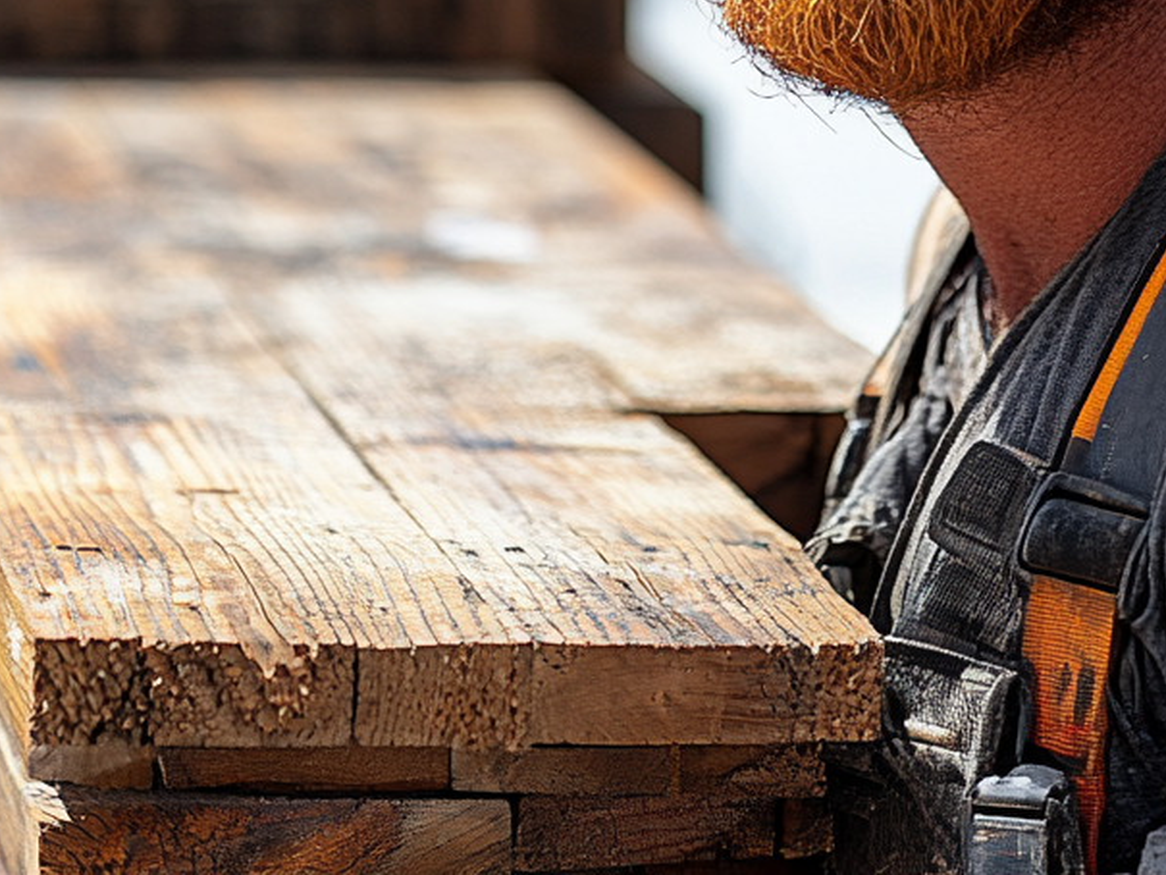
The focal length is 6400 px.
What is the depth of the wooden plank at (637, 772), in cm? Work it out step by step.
Edge pixels: (450, 770), (824, 770)
Actual size ≈ 19.4 cm
Size in the image = 824 - 450 = 374 px
Distance from the camera = focal length · actual size / size in the image = 6400 · 19.4 / 374 = 332.0 cm
